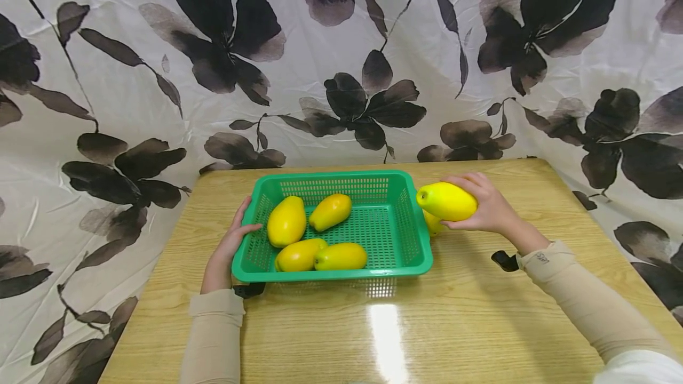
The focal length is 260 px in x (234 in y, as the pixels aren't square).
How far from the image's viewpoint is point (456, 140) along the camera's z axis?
2.270 ft

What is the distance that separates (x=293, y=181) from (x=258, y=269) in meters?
0.23

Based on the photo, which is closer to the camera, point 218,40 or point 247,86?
point 218,40

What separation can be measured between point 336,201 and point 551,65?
0.51 meters

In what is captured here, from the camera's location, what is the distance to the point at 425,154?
2.410 ft

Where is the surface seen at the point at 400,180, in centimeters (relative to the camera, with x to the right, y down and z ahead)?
(11.1, -2.6, 58.0)

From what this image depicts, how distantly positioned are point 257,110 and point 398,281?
1.736 ft

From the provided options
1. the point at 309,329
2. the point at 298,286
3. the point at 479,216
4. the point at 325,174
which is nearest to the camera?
the point at 479,216

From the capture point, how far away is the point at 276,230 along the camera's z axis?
0.52 m

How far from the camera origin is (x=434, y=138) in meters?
0.68

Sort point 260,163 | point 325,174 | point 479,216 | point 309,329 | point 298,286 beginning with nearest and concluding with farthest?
point 479,216 < point 309,329 < point 298,286 < point 325,174 < point 260,163

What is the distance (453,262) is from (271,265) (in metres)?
0.38

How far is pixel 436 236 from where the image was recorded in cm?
58.9

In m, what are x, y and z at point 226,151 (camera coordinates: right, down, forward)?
(-0.346, -0.121, 0.723)

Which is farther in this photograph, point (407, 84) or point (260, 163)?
point (260, 163)

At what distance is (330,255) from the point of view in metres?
0.48

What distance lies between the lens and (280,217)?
0.55 metres

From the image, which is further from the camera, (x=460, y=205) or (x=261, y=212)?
(x=261, y=212)

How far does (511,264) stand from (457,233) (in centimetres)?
17.3

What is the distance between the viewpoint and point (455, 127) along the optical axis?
652mm

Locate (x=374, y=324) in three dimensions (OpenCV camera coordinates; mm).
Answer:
(43, 269, 471)

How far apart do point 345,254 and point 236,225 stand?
0.22 metres

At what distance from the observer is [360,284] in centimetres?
52.5
